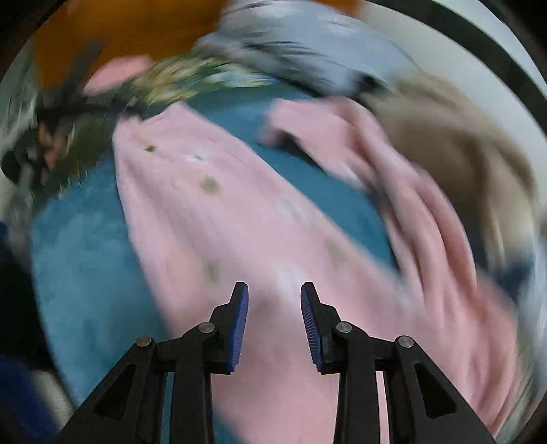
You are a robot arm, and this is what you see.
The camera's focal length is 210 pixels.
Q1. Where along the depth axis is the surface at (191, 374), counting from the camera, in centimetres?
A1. It's roughly 5.3 cm from the lens.

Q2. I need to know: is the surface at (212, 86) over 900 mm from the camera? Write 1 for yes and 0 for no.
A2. 0

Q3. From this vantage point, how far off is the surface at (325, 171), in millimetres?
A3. About 288 mm.

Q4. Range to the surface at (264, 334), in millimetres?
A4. 164 mm, roughly.

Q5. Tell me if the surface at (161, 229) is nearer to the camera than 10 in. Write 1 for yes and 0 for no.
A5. 1

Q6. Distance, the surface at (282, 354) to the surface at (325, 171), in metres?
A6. About 0.244 m.

